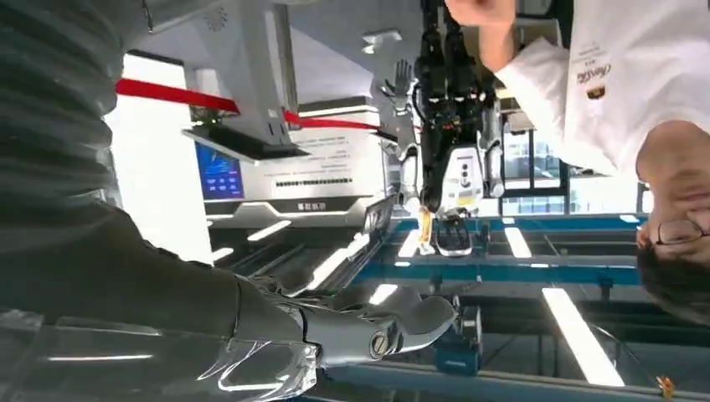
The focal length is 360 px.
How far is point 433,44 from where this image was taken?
2.154 m

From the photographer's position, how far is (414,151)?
6.614ft

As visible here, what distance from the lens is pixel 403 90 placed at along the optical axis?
1982 millimetres

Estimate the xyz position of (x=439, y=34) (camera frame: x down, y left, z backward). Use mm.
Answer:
(-1045, -521, -2229)

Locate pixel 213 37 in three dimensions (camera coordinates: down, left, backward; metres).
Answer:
(-0.609, 0.521, -1.316)

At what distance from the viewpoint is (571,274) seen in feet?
13.637

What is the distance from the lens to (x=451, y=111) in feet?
6.837

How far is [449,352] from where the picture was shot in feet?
7.369

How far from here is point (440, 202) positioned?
2.037 metres

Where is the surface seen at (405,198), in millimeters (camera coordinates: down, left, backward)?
(-32, -286, -2074)

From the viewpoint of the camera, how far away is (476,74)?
7.425ft

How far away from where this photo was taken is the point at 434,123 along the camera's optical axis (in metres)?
2.076
